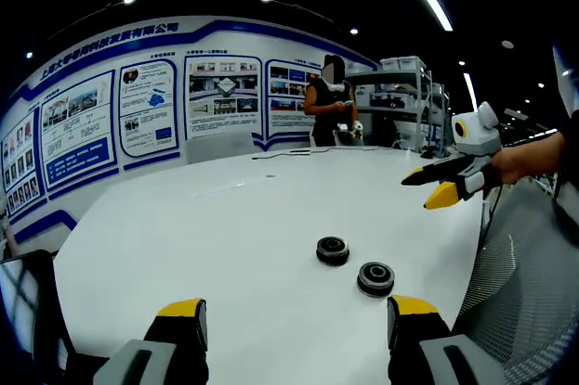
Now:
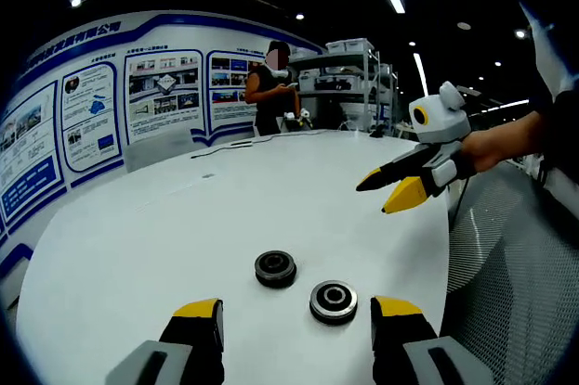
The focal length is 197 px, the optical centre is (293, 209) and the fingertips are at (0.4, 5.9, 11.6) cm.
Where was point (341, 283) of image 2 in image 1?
[382, 264]
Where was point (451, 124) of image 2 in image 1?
[484, 141]
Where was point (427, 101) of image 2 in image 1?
[466, 117]
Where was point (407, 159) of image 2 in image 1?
[446, 163]
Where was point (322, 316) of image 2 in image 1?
[368, 286]
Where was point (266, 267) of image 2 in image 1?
[326, 246]
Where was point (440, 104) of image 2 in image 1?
[478, 121]
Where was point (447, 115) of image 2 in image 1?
[482, 132]
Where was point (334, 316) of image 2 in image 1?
[377, 286]
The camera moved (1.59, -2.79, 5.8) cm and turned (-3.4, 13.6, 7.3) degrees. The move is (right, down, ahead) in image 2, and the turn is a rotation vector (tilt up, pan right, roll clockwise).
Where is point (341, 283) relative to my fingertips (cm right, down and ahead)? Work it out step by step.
Same point in image 1: (382, 264)
Lens distortion: small
With the camera's turn undone = (382, 264) rotated by (3.4, -13.6, -7.3) degrees = (334, 240)
Parallax in y = 240 − 283 = -43 px
Pixels from centre = 240 − 209 = 31 px
Depth = (focal length × move down − pixels from centre × move ahead) / parallax = (197 × (-2.79) − 31 × 5.8) / (-43) = (-549.63 − 179.8) / (-43) = -729.43 / (-43) = 17.0 cm
Right of the camera ≈ 4.4 cm
Down from the camera ≈ 6.9 cm
From the fingertips = (right, down, depth) − fingertips = (4.4, 6.9, 17.0) − (0.4, 5.9, 11.6) = (4.0, 1.0, 5.4) cm
Between the fingers? no
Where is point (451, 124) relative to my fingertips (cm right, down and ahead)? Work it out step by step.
Same point in image 1: (484, 141)
Lens distortion: too large to triangulate
Depth by eye ≈ 15.9 cm
Right of the camera ≈ 18.5 cm
Down from the camera ≈ -10.0 cm
From the fingertips = (right, down, depth) − fingertips = (18.5, -10.0, 15.9) − (0.4, 5.9, 11.6) = (18.1, -15.9, 4.3) cm
Between the fingers? no
